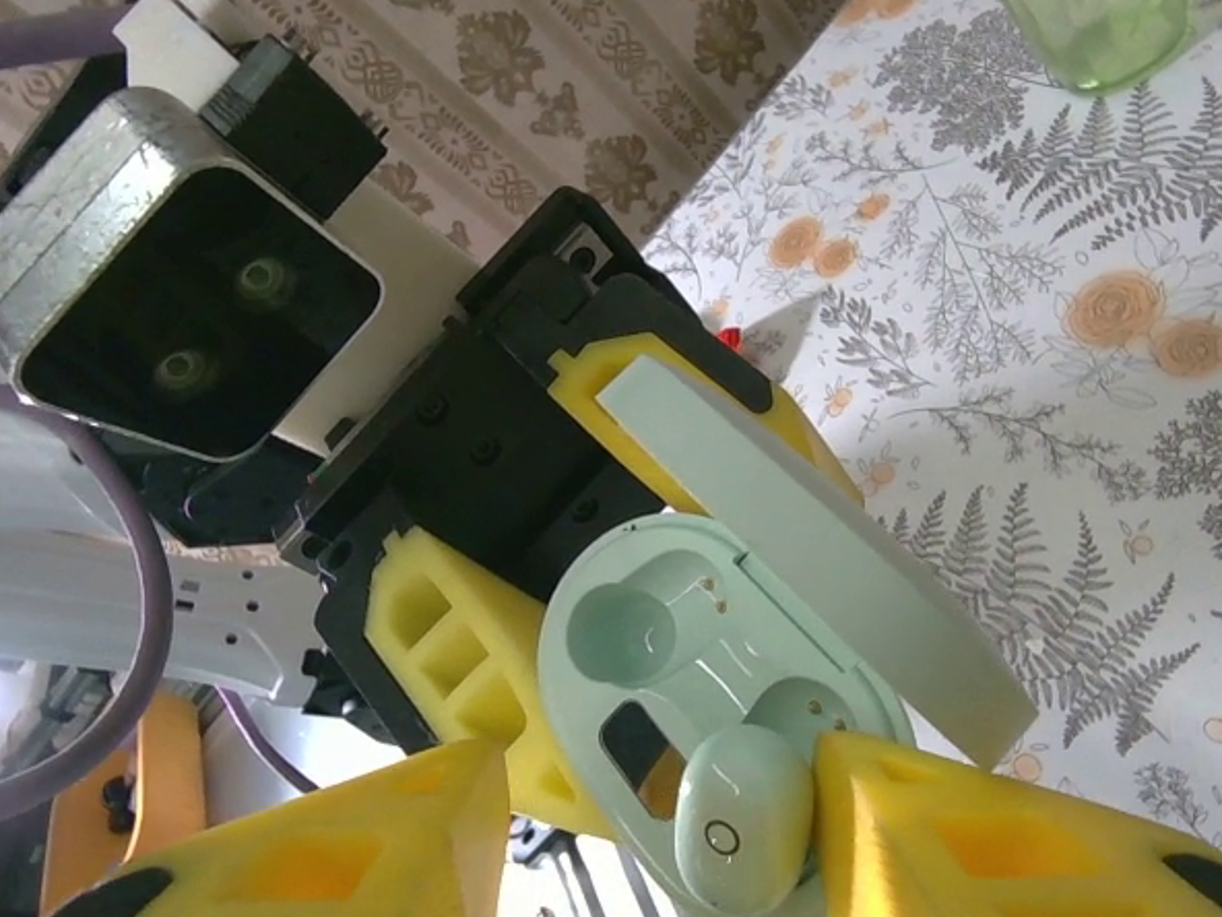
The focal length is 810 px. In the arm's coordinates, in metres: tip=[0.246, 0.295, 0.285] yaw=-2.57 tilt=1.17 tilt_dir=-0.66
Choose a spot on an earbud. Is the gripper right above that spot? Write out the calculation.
Earbud: pixel (746, 785)
Going straight down, the gripper lands at: (668, 774)
Error right in the picture ≈ 0.009 m
Error up in the picture ≈ -0.002 m
Picture right, in the arm's axes = (cos(yaw), sin(yaw)) = (cos(-2.57), sin(-2.57)) = (-0.841, -0.541)
Picture up, in the arm's axes = (-sin(yaw), cos(yaw)) = (0.541, -0.841)
Move = error right × picture right + error up × picture up = 0.009 × (-0.841, -0.541) + (-0.002) × (0.541, -0.841) = (-0.009, -0.003) m
New position = tip + move = (0.246, 0.295) + (-0.009, -0.003) = (0.237, 0.292) m
Distance to move = √((-0.009)² + (-0.003)²) = 0.009 m
Lined up (within 0.02 m)? 0.009 < 0.02, so yes
